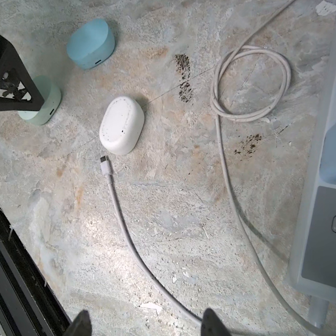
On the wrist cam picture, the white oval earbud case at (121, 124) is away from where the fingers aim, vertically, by 0.035 m up.
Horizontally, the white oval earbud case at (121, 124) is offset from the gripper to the left.
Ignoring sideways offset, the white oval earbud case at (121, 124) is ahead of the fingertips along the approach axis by 0.185 m.
